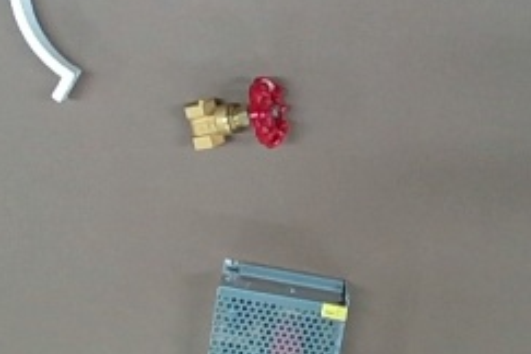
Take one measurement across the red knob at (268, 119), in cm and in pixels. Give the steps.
True span ≈ 5.0 cm
Edge pixels: (268, 77), (268, 147)
Span in the image = 147 - 77 = 70 px
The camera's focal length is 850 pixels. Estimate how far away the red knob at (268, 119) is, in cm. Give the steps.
Depth = focal length * true span / span in the image = 850 * 5.0 / 70 = 60.7 cm
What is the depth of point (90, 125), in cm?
66.2
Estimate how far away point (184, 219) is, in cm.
67.1
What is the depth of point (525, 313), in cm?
66.2
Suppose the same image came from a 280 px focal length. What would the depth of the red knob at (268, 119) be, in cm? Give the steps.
Depth = focal length * true span / span in the image = 280 * 5.0 / 70 = 20.0 cm
